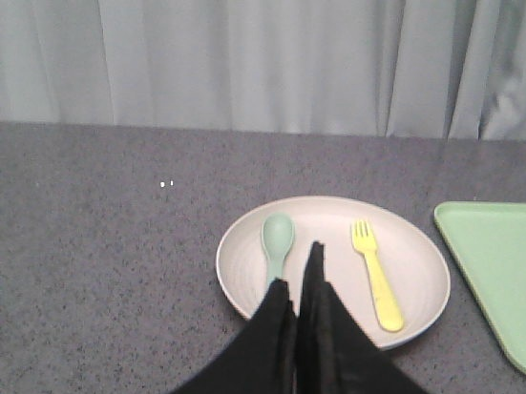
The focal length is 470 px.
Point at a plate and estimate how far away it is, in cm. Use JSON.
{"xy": [414, 264], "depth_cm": 48.8}
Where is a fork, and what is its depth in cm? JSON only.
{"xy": [389, 315], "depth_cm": 42.4}
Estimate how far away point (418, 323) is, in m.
0.42
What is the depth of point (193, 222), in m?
0.54
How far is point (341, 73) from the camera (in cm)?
72.5
